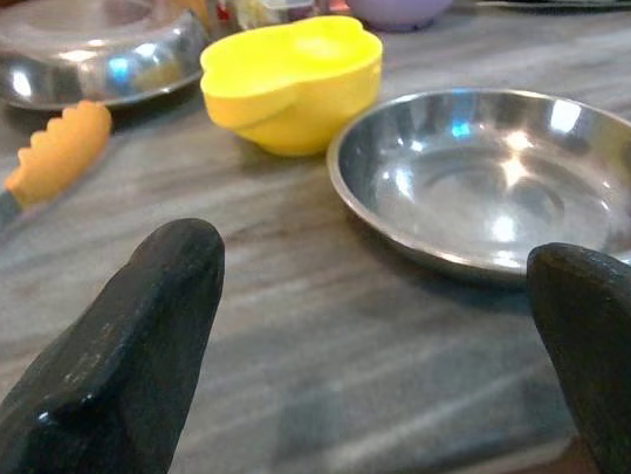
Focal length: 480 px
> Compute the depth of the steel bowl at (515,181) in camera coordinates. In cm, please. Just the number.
24.0
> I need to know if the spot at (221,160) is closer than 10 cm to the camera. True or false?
false
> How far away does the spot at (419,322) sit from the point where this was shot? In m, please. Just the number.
0.181
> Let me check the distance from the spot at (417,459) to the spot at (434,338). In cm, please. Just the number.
4.5
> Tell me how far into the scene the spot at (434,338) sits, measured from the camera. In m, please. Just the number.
0.175
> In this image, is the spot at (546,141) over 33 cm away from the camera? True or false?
false
